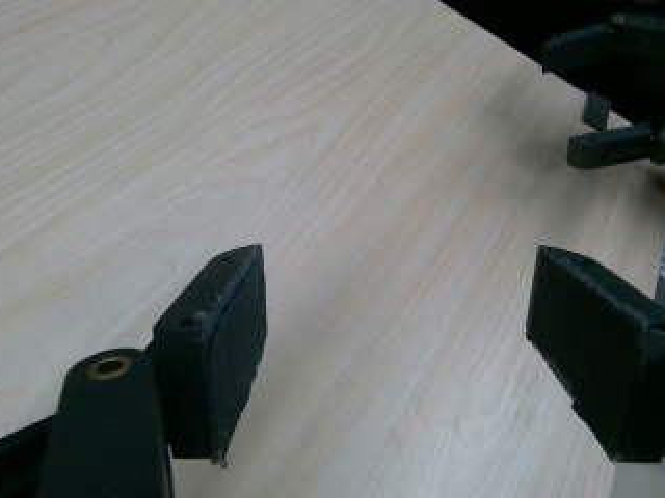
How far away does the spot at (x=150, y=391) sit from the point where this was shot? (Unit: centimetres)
6.2cm

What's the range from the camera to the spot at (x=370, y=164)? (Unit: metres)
0.279m

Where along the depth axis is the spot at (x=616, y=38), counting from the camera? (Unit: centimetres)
27.1cm

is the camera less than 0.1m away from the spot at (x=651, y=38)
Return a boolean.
false

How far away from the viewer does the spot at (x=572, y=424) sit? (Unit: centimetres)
21.7cm

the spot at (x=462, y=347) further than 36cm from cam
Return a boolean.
false

